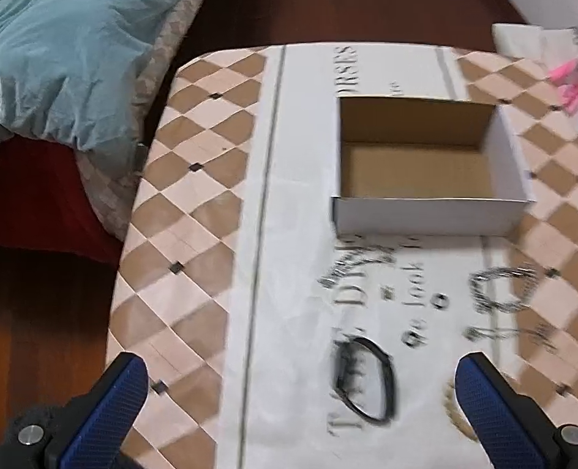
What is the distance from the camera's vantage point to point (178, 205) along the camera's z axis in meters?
0.40

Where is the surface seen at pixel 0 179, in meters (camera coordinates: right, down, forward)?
(-0.482, -0.096, 0.488)

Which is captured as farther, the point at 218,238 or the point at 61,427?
the point at 218,238

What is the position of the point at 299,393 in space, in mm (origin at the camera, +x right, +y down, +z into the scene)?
(8, 136, 300)

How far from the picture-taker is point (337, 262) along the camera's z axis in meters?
0.35

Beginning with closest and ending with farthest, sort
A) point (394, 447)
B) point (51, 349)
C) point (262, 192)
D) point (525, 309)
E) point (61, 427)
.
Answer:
point (61, 427) < point (394, 447) < point (525, 309) < point (262, 192) < point (51, 349)

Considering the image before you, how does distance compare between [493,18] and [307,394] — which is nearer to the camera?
[307,394]

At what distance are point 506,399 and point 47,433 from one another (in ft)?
0.37

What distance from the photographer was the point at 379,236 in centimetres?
35.5

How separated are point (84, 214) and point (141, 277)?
0.25 metres

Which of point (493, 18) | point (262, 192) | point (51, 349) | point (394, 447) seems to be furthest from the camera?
point (493, 18)

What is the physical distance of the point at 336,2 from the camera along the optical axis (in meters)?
1.29

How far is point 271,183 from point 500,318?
0.27 meters

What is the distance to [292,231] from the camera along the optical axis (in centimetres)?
36.8

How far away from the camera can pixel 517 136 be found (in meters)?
0.39

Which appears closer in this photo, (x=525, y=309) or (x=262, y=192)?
(x=525, y=309)

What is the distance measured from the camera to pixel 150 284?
36.0 centimetres

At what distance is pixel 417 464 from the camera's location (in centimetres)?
26.0

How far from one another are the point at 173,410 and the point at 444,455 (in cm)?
24.3

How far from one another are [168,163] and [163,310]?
178mm

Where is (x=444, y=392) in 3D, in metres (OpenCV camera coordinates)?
(0.134, 0.136, 0.284)

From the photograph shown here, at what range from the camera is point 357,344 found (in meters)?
0.31

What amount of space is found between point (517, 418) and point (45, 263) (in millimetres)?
1120
